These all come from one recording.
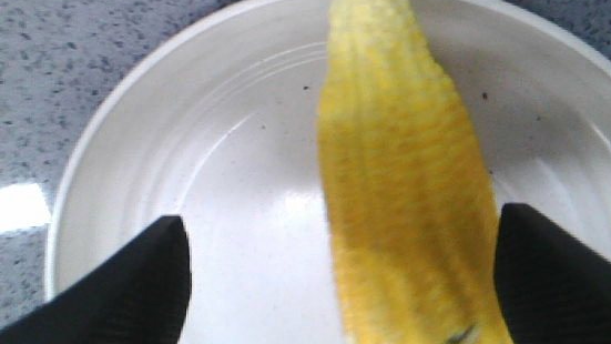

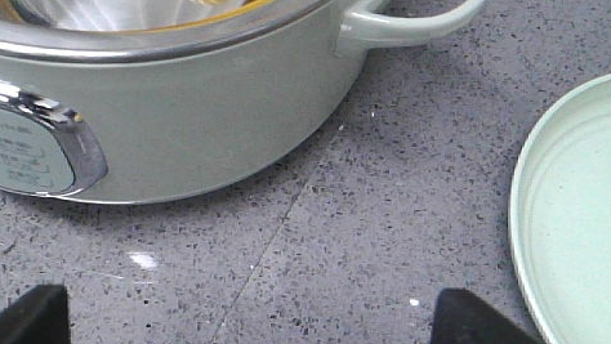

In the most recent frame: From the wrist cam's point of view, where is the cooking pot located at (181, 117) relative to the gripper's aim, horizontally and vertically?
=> Shift it 2.5 cm left and 1.0 cm up.
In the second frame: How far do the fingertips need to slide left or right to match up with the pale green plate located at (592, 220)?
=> Roughly 17.1 cm right for the pale green plate located at (592, 220).
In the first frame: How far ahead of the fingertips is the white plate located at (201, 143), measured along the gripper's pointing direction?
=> Estimated 5.8 cm.
